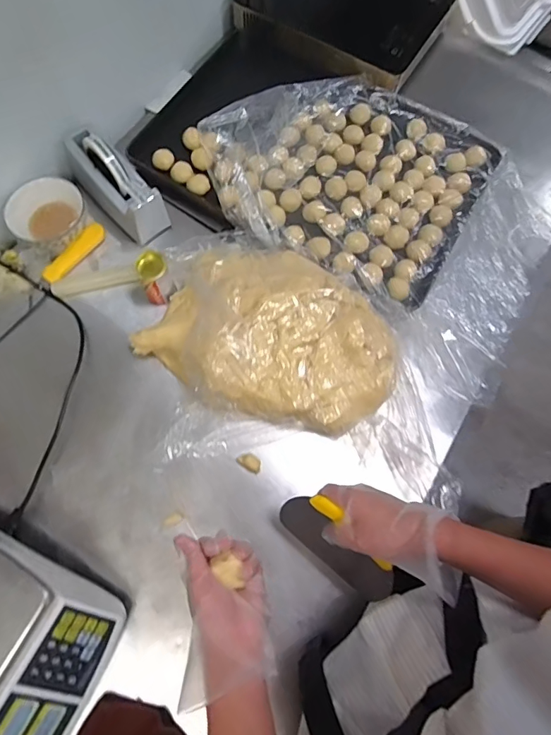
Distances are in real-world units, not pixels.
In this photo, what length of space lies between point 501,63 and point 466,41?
121 millimetres

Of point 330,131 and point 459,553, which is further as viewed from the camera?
point 330,131

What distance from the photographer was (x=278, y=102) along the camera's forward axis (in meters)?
0.788

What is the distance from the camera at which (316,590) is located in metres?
0.644

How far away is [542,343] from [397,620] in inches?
59.83

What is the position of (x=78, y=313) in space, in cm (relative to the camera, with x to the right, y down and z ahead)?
(-34.1, -9.5, 76.3)

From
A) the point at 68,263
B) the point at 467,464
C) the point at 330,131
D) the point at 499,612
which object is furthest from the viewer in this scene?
the point at 467,464

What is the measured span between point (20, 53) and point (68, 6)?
4.22 inches

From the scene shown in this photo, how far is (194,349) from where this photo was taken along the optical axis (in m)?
0.653

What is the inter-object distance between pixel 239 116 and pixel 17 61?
35.8 centimetres

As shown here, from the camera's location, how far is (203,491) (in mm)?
680

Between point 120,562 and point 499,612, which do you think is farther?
point 120,562

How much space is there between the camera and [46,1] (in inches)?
25.40

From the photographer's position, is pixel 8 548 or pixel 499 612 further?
pixel 8 548

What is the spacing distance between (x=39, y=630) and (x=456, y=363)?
68.3cm

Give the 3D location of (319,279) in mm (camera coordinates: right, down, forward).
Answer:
(70, -141, 693)

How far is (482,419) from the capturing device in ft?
5.093

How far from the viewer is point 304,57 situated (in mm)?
906

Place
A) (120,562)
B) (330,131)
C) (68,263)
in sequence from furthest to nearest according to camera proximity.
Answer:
(330,131) > (68,263) > (120,562)

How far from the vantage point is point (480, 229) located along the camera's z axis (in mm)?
818

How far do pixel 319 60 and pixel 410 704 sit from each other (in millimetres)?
1060

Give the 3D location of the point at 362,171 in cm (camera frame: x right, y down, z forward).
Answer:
(16.6, -37.6, 83.1)

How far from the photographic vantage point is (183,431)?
0.686 metres
